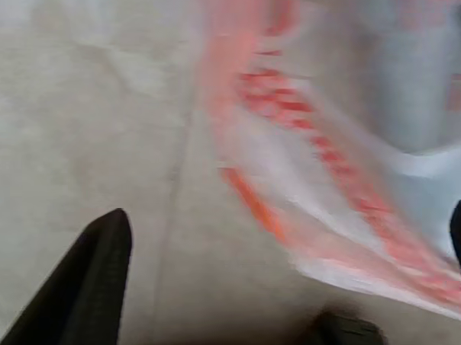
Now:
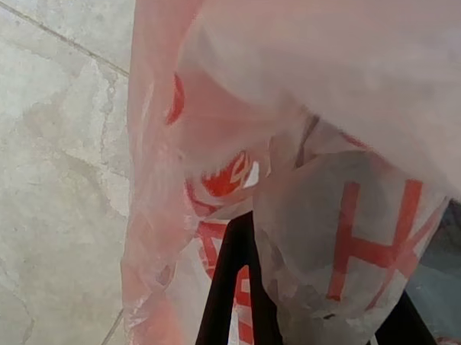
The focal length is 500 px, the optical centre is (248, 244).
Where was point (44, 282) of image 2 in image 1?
[98, 182]
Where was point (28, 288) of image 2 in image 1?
[87, 192]
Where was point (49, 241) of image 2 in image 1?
[89, 138]
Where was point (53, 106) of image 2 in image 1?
out of view
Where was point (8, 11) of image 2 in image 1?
out of view
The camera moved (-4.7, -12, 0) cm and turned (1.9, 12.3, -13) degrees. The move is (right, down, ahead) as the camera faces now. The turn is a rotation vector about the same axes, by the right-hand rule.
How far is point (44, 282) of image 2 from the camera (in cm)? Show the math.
Match in image 1: (98, 182)
Lens distortion: small
With the camera's turn undone = (98, 182) rotated by (-1.9, -12.3, 13) degrees = (-9, 146)
Parallax in y = 146 − 282 = -136 px
Pixels from centre = 146 − 244 = -98 px
Depth = (focal length × move down − pixels from centre × move ahead) ÷ parallax = (500 × (-12) − (-98) × 0) ÷ (-136) = (-6000 − 0) ÷ (-136) = -6000 ÷ (-136) = 44.1 cm
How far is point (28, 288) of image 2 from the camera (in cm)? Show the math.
Match in image 1: (87, 192)
Lens distortion: small
With the camera's turn undone = (87, 192) rotated by (-1.9, -12.3, 13) degrees = (-24, 153)
Parallax in y = 153 − 288 = -135 px
Pixels from centre = 153 − 244 = -91 px
Depth = (focal length × move down − pixels from centre × move ahead) ÷ parallax = (500 × (-12) − (-91) × 0) ÷ (-135) = (-6000 − 0) ÷ (-135) = -6000 ÷ (-135) = 44.4 cm
